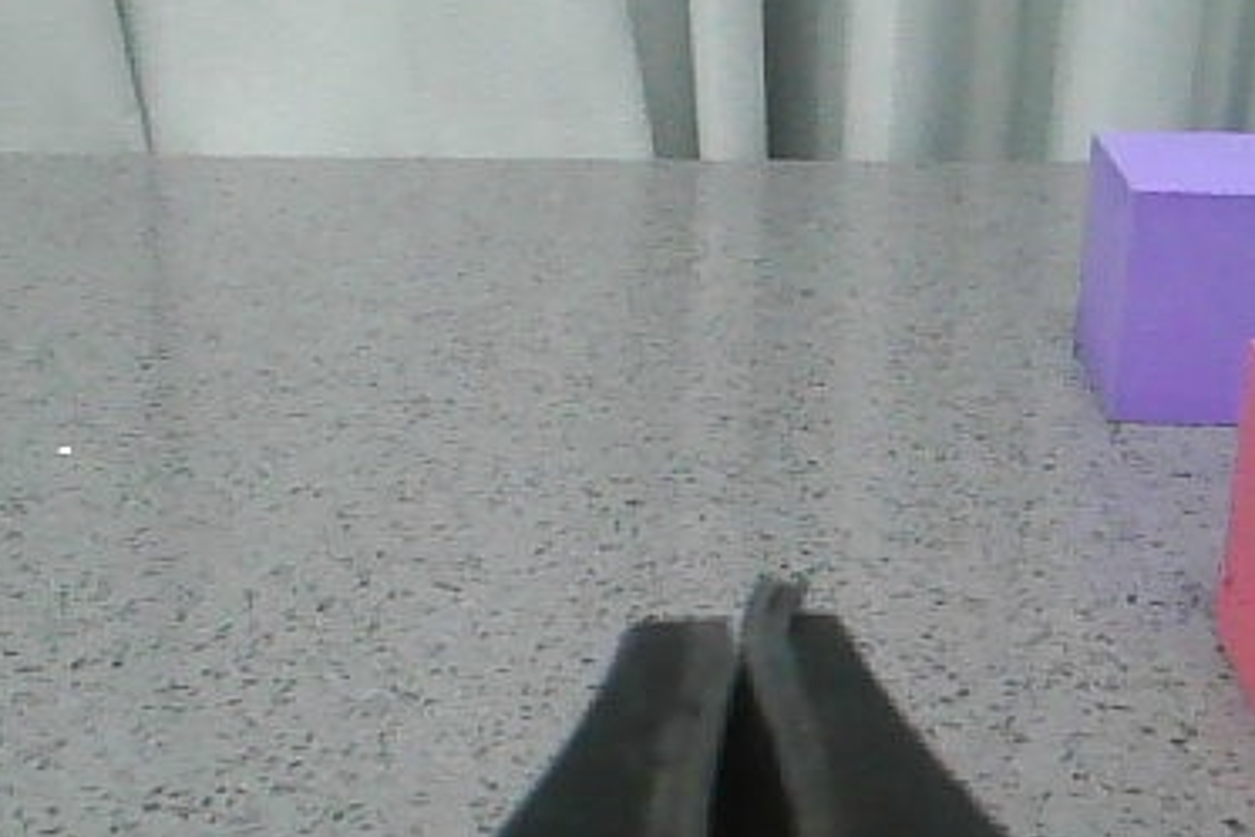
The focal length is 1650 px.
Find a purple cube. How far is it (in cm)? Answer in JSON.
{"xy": [1223, 236], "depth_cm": 38.8}
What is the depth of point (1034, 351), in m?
0.45
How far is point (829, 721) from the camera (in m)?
0.10
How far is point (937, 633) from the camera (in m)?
0.31
